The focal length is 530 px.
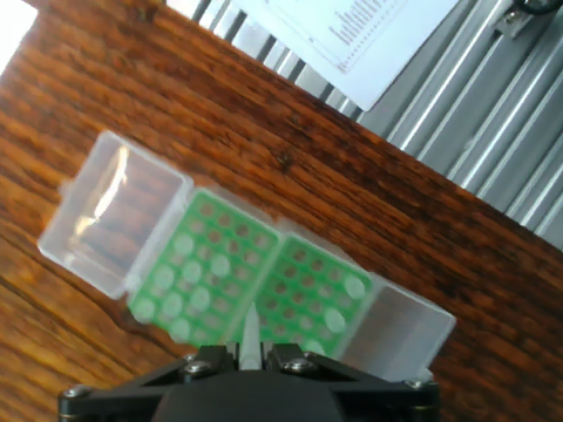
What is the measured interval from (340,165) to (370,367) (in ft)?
0.714

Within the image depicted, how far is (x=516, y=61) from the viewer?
579 millimetres

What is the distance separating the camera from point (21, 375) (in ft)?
1.965

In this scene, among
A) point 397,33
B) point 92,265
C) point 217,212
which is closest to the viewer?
point 217,212

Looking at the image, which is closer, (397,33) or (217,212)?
(217,212)

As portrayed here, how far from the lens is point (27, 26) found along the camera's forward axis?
1.800ft

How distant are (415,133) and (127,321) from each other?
38.4 cm

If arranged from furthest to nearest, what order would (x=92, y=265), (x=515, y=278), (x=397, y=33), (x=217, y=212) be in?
(x=515, y=278), (x=397, y=33), (x=92, y=265), (x=217, y=212)

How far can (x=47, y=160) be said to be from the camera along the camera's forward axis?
1.864 ft

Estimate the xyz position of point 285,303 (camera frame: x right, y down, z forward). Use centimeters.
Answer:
(0.3, 8.0, 46.0)

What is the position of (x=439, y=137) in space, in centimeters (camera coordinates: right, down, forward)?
(17.2, -8.0, 58.6)

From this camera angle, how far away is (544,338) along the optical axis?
2.028ft

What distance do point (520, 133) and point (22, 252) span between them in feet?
1.845

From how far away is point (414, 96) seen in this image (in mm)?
579

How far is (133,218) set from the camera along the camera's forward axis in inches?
22.75

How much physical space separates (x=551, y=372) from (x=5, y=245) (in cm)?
63.3

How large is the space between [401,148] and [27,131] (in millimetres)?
407

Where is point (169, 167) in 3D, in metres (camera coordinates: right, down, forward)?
(-0.122, -0.048, 0.572)

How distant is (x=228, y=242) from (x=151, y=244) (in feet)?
0.231

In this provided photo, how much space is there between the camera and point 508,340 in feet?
2.023

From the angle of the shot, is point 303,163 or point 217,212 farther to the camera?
point 303,163

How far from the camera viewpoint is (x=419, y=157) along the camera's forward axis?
588mm

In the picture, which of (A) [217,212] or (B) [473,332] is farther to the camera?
(B) [473,332]
